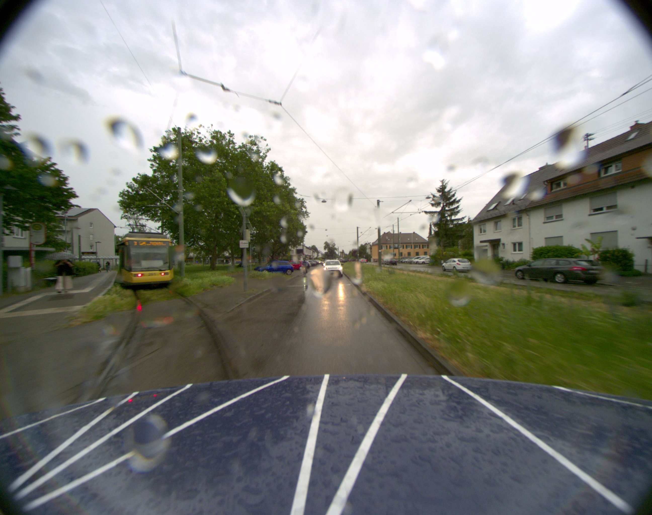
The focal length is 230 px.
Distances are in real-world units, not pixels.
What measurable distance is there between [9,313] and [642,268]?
1272 inches

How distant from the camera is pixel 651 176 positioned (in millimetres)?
14779

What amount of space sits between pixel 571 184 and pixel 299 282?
25.4m

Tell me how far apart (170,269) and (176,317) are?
832cm

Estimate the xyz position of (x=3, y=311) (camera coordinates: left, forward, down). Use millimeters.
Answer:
(10528, 7441, 1675)

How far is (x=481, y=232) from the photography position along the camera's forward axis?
32.1m

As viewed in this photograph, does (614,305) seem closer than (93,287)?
Yes

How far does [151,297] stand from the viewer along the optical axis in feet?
34.6

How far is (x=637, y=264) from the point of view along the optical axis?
15.7m

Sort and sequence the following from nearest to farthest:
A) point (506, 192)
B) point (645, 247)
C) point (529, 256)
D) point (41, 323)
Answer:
1. point (41, 323)
2. point (645, 247)
3. point (529, 256)
4. point (506, 192)

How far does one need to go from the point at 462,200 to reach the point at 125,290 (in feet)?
145

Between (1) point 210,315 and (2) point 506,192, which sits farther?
(2) point 506,192

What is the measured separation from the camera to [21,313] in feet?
23.8

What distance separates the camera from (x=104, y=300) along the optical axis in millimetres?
8157

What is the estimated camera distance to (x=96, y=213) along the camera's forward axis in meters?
54.8

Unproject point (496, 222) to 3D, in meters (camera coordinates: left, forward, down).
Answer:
(-21.41, 29.01, -4.76)

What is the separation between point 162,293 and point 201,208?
42.6 ft

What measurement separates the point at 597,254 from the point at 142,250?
30.0 metres

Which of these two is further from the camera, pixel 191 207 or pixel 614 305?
pixel 191 207

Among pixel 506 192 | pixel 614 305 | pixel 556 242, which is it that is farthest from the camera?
pixel 506 192

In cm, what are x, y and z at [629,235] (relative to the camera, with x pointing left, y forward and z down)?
(-2120, 1603, -173)

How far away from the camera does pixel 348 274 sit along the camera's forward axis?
71.3 feet

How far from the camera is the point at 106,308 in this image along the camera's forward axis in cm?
785
